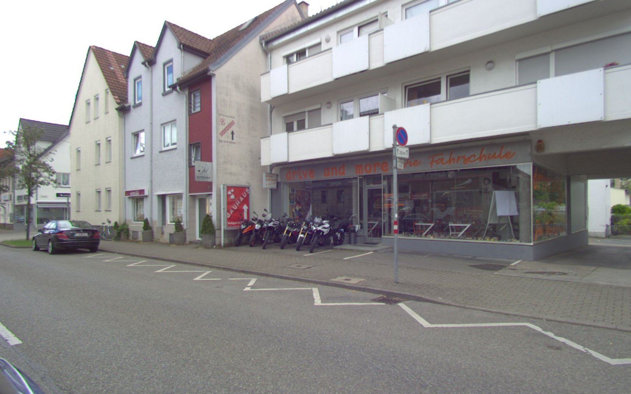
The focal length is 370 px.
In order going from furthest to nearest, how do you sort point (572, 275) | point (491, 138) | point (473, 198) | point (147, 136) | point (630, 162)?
point (147, 136)
point (473, 198)
point (630, 162)
point (491, 138)
point (572, 275)

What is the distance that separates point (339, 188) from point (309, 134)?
22.8 feet

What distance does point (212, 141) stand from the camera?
15668 millimetres

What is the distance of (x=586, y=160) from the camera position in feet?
45.6

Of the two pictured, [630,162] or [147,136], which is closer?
[630,162]

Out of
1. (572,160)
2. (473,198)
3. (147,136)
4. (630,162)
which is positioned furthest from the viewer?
(147,136)

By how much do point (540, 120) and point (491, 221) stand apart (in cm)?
532

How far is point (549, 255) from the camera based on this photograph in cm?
1137

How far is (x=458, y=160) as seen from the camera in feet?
37.4

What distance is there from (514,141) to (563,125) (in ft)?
5.67

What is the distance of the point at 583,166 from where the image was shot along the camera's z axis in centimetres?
1398

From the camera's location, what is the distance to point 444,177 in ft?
47.8

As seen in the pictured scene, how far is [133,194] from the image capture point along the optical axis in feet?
66.8

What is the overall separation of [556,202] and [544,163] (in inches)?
168

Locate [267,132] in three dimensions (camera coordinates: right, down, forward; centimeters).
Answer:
(-227, -297, 1758)

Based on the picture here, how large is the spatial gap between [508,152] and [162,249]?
1417 centimetres

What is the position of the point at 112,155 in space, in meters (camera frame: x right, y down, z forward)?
(-12.22, -2.43, 22.19)

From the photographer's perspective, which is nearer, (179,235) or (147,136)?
(179,235)

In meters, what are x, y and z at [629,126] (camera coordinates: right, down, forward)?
(7.60, -1.67, 8.86)

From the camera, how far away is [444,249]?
11709mm

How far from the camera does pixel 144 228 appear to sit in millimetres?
18950

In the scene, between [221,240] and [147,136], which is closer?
[221,240]

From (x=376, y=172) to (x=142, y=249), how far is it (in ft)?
35.7
